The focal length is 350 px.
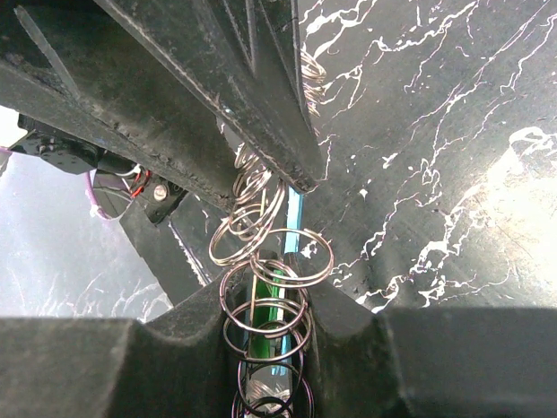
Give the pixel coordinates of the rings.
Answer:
[264,254]

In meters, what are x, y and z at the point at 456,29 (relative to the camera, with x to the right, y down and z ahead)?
(0.145, -0.146, 0.286)

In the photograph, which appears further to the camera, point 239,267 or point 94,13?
point 239,267

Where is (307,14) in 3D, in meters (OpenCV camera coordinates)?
(0.029, -0.196, 0.356)

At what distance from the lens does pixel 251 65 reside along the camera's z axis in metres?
0.081

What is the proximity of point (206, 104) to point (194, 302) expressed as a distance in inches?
1.93

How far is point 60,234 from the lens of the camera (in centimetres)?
51.2

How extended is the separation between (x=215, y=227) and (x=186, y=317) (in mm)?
303

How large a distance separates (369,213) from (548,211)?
12.4cm

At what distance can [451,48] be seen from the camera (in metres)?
0.285

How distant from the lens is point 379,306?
0.285 metres

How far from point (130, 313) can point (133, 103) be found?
390mm

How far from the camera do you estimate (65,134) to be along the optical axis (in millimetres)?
325

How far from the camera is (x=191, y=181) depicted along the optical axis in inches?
4.02

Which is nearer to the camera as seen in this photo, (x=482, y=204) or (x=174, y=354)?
(x=174, y=354)

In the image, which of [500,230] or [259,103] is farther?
[500,230]

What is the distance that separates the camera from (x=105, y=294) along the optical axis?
17.59 inches

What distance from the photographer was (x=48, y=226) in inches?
20.80
